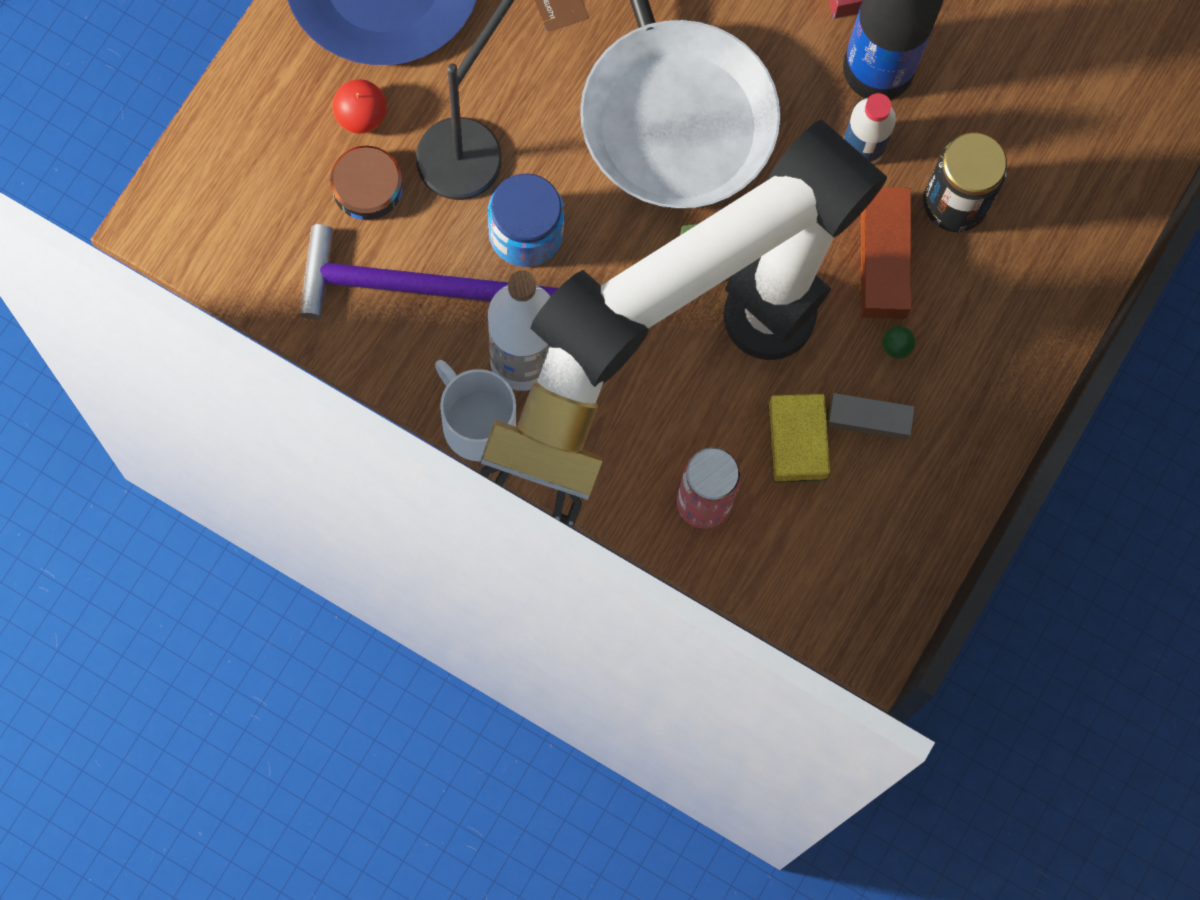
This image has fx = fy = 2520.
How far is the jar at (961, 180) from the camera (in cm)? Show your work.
Real span ≈ 7.8 cm
Endpoints: (935, 167), (995, 197)
Span in pixels = √((995 - 935)² + (197 - 167)²) = 67 px
Distance from the camera = focal length · real span / span in pixels = 2520 · 7.8 / 67 = 293.4 cm
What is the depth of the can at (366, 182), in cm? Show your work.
Real span ≈ 9.0 cm
Endpoints: (366, 146), (366, 219)
Span in pixels = 219 - 146 = 73 px
Distance from the camera = focal length · real span / span in pixels = 2520 · 9.0 / 73 = 310.7 cm
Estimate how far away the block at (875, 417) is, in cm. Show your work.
Real span ≈ 9.6 cm
Endpoints: (830, 410), (911, 423)
Span in pixels = √((911 - 830)² + (423 - 410)²) = 82 px
Distance from the camera = focal length · real span / span in pixels = 2520 · 9.6 / 82 = 295.0 cm
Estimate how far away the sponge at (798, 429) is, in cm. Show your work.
Real span ≈ 10.1 cm
Endpoints: (796, 395), (801, 480)
Span in pixels = √((801 - 796)² + (480 - 395)²) = 85 px
Distance from the camera = focal length · real span / span in pixels = 2520 · 10.1 / 85 = 299.4 cm
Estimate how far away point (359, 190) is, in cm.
299.6
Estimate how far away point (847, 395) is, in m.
2.964
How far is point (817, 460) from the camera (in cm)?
293.3
